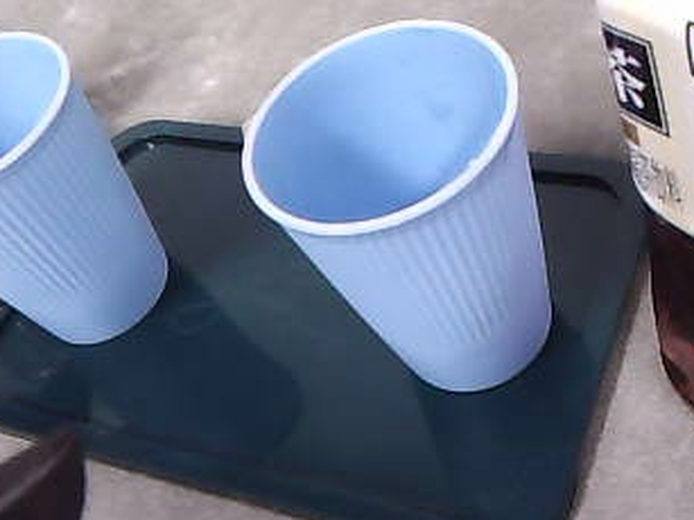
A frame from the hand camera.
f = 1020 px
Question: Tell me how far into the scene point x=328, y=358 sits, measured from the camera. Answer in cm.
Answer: Estimated at 38 centimeters.

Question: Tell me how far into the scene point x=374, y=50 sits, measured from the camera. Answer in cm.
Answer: Estimated at 32 centimeters.

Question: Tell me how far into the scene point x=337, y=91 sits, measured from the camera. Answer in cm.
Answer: Estimated at 33 centimeters.

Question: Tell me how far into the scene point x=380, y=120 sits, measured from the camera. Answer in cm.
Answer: Estimated at 34 centimeters.

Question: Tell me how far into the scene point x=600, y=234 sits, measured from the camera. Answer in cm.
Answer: Estimated at 37 centimeters.

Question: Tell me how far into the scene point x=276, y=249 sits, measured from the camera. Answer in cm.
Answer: Estimated at 42 centimeters.

